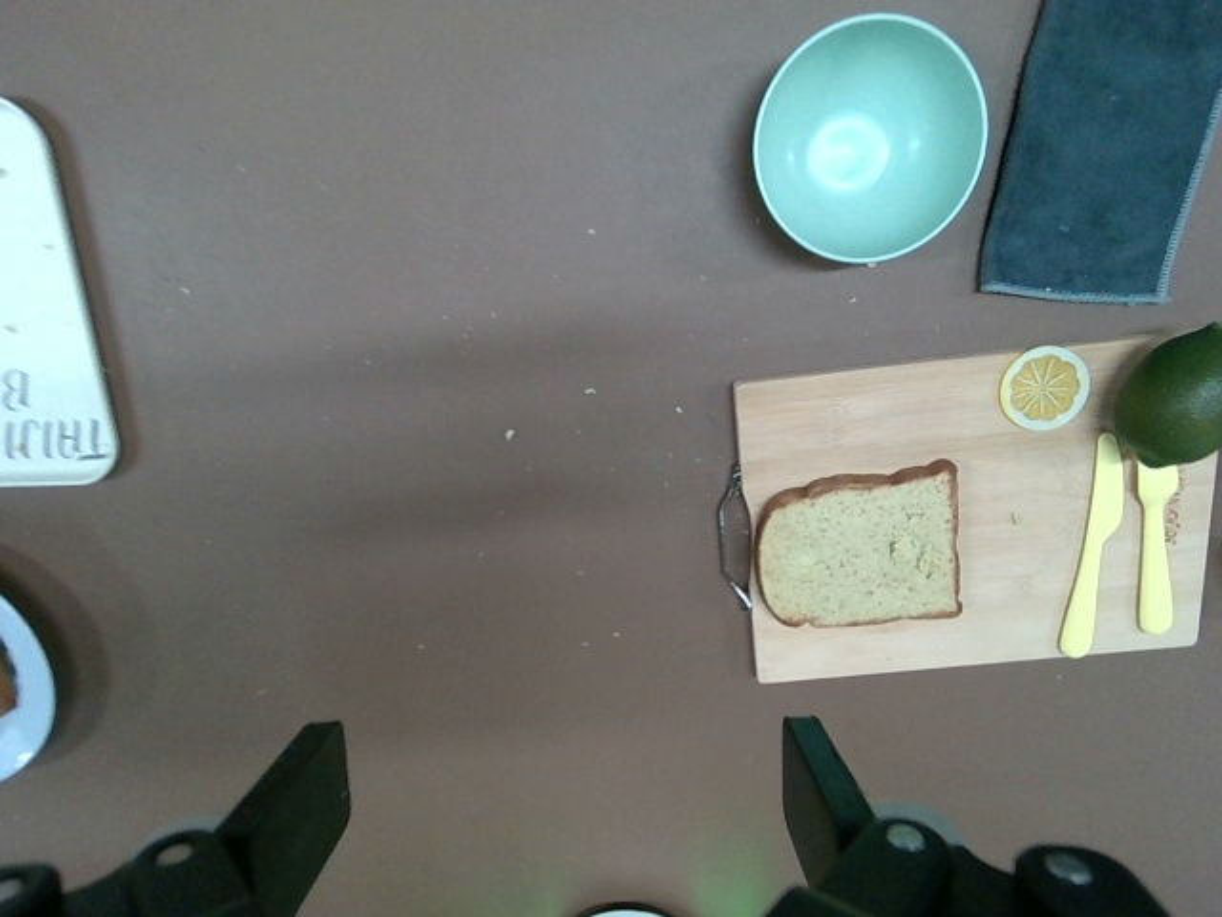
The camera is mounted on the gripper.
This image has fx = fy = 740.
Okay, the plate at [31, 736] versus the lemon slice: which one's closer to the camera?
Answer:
The lemon slice.
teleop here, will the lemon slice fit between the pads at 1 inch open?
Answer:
No.
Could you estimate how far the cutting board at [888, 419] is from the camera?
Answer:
20.1 inches.
